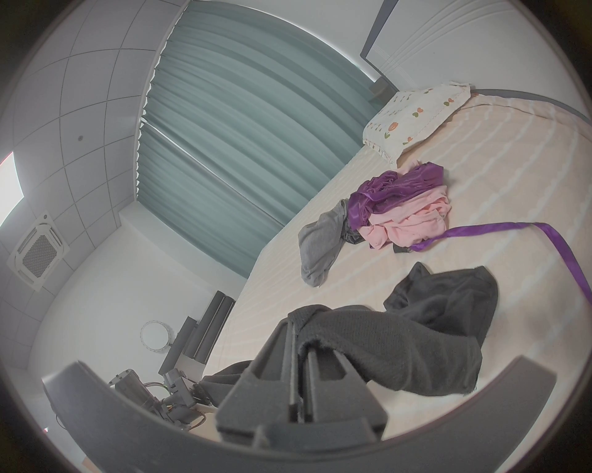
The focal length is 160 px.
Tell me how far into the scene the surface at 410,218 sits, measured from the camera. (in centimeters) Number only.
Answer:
26.8
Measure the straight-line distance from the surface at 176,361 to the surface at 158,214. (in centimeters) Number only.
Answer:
248.5
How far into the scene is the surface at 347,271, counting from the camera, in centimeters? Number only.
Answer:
42.9
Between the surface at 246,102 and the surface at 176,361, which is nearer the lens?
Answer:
surface at 246,102
